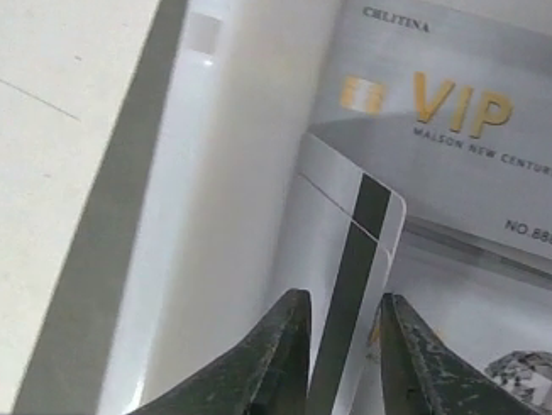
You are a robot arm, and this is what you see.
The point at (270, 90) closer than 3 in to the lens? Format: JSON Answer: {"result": false}
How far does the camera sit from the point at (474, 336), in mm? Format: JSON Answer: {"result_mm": 177}
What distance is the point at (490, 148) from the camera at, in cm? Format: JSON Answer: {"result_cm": 17}
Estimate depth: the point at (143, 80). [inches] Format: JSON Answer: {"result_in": 8}
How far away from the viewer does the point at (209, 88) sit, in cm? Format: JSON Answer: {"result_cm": 13}
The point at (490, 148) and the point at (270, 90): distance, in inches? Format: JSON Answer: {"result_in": 2}
